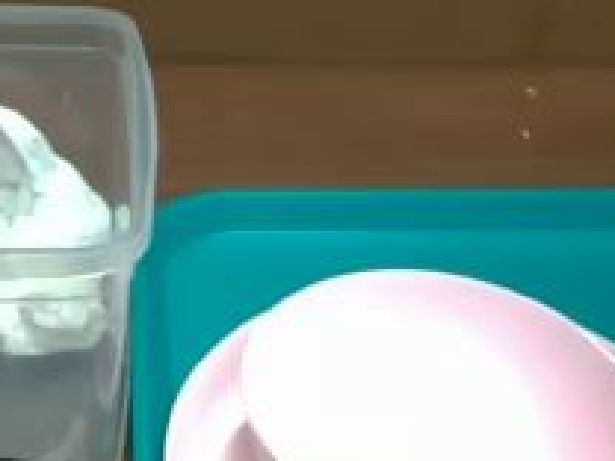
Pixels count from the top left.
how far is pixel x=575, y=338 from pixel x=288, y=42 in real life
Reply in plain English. Between pixel x=288, y=42 and pixel x=575, y=338, the distance is 14.1 in.
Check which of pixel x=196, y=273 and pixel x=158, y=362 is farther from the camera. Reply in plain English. Ranking pixel x=196, y=273 and pixel x=158, y=362 by depth, the farther comes out as pixel x=196, y=273.
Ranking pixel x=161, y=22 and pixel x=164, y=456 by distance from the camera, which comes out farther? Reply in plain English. Of pixel x=161, y=22 and pixel x=164, y=456, the more remote from the camera is pixel x=161, y=22.
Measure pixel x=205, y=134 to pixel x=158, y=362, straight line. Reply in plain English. Straight-line distance, pixel x=205, y=134 to pixel x=158, y=362: 8.0 in.
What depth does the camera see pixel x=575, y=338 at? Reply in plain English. The camera sees pixel x=575, y=338 at a depth of 12.4 in.
